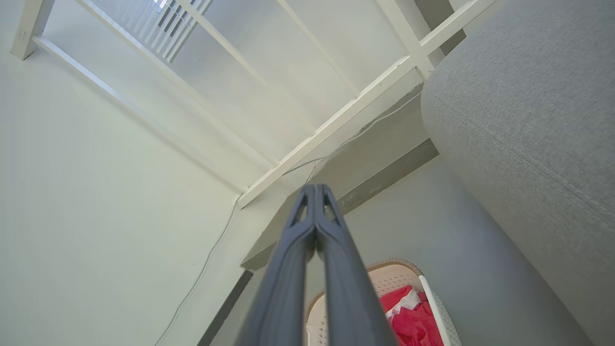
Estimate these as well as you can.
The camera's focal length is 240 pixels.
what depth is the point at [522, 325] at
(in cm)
35.9 cm
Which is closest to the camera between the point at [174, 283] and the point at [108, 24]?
the point at [108, 24]
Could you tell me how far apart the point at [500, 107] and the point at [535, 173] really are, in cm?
8.9 cm
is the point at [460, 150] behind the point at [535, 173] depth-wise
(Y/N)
Y
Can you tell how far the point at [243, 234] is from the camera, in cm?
102.6 cm
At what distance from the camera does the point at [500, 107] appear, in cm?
25.6 cm
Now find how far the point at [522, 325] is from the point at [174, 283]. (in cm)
102.5 cm
